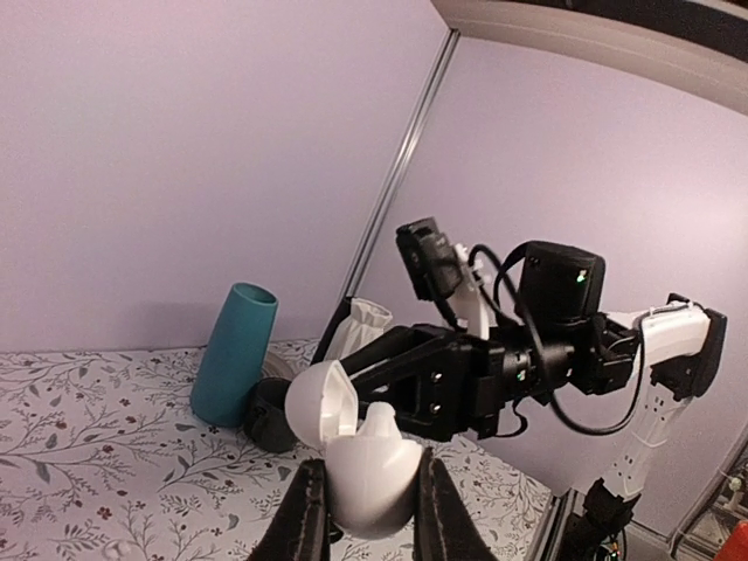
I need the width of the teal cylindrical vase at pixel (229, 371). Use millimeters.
81mm.
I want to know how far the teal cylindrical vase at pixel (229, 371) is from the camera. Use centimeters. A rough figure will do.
53cm.
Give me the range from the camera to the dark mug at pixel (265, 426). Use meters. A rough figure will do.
0.53m.
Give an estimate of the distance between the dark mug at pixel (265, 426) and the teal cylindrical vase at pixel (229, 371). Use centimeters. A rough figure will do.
9cm.
